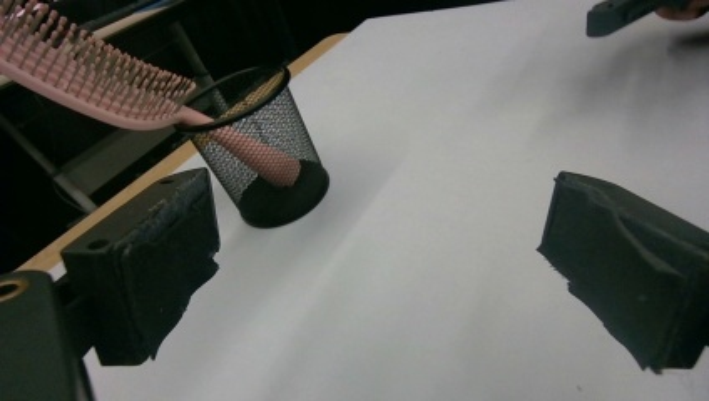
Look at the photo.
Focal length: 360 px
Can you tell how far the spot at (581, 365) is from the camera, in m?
0.157 meters

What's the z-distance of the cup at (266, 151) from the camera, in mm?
250 millimeters

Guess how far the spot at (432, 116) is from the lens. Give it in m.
0.345 meters

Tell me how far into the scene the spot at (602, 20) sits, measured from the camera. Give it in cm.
23.3 centimeters

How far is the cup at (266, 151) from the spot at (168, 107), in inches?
2.7 inches

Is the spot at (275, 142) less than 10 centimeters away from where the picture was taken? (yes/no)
no

